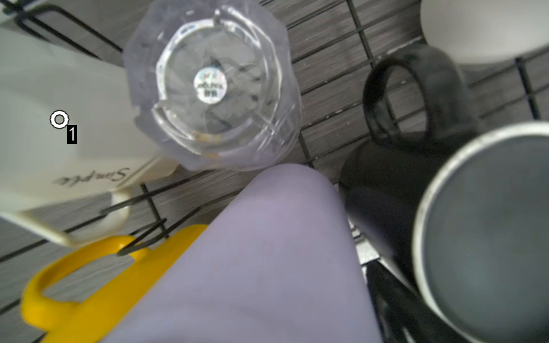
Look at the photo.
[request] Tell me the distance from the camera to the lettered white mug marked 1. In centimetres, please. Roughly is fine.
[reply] Around 7cm.
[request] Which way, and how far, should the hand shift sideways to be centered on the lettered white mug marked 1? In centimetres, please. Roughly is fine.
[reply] 9cm to the left.
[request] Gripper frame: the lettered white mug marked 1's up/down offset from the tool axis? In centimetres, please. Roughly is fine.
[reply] 7cm up.
